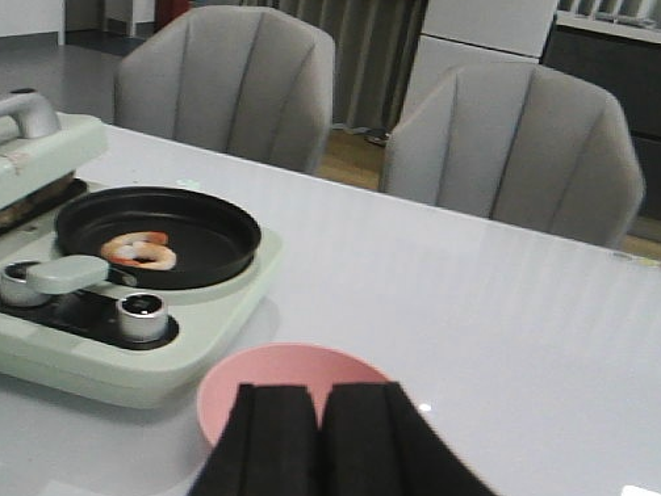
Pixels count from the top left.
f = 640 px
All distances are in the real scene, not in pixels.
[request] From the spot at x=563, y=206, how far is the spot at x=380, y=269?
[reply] 27.9 in
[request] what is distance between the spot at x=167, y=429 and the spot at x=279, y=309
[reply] 7.3 in
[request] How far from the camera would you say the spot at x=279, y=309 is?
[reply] 23.3 in
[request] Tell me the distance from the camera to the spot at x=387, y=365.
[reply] 21.3 in
